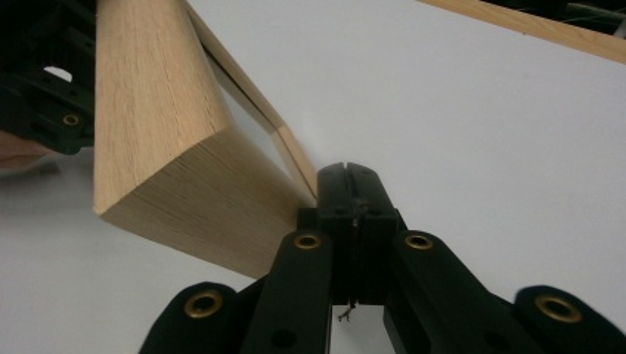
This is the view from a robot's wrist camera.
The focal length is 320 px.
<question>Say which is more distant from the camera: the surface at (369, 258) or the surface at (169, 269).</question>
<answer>The surface at (169, 269)</answer>
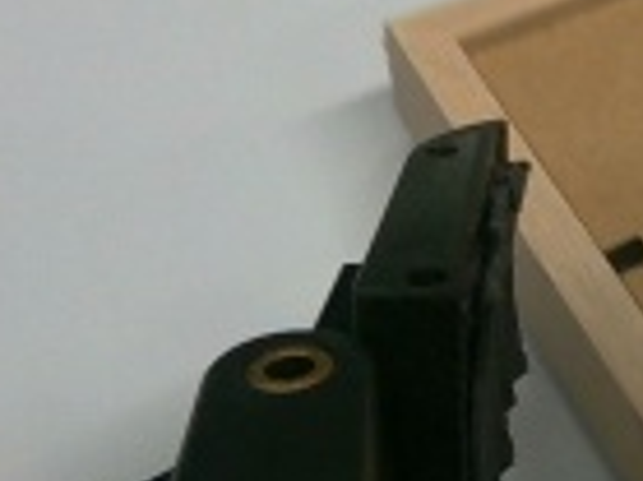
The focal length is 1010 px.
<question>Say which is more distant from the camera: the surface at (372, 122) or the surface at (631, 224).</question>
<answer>The surface at (372, 122)</answer>
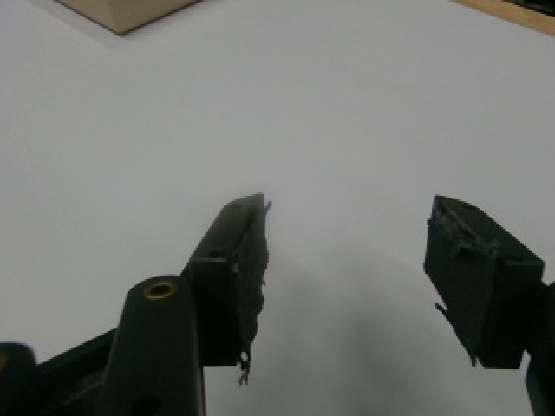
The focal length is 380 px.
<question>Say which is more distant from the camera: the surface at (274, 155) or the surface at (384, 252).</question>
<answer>The surface at (274, 155)</answer>
